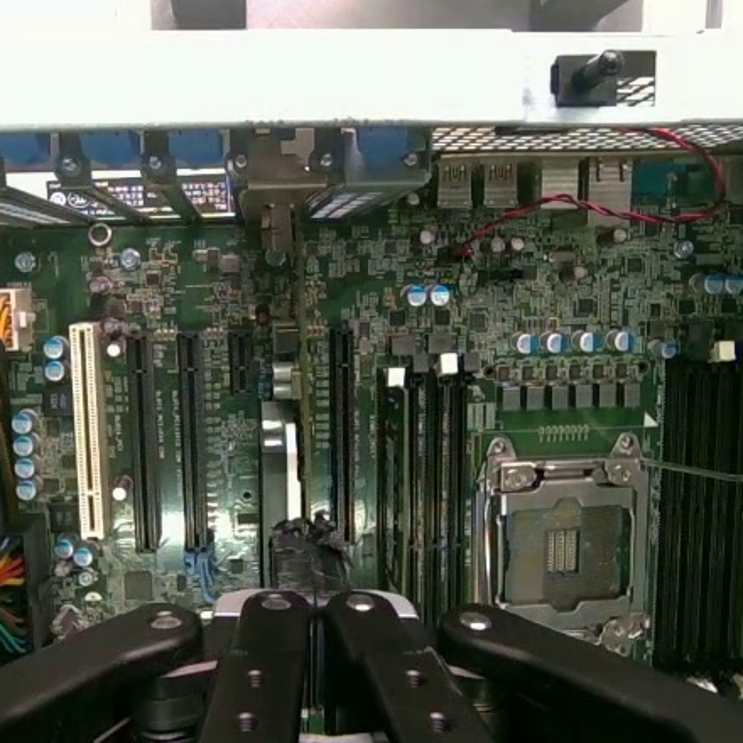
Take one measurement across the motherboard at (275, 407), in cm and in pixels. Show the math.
Actual size ≈ 27.4 cm
Edges: (14, 407), (667, 407)
Apparent size = 667 - 14 = 653 px
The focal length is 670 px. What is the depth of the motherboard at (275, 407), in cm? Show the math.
Depth = focal length × actual size / apparent size = 670 × 27.4 / 653 = 28.1 cm
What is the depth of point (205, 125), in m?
0.118
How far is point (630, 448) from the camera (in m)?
0.282
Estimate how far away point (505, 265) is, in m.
0.270
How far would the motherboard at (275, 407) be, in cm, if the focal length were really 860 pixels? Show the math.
Depth = focal length × actual size / apparent size = 860 × 27.4 / 653 = 36.1 cm
